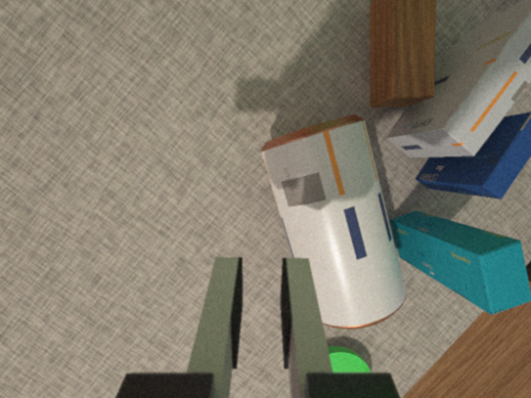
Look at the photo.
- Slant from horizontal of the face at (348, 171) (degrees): 13
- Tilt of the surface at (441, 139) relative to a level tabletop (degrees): 90
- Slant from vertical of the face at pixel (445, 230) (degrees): 0
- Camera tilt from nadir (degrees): 8
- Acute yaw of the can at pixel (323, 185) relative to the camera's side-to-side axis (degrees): 73
